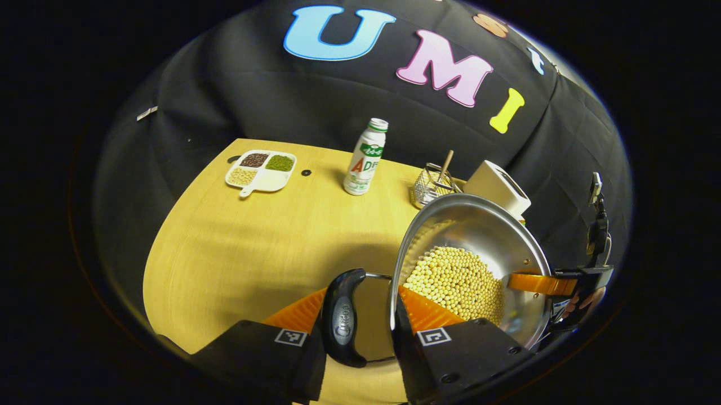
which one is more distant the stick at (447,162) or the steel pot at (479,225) the stick
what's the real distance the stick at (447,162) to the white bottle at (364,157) roughly 25.5 cm
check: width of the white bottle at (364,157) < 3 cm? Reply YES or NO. NO
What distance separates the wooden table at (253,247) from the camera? roughly 26.3 cm
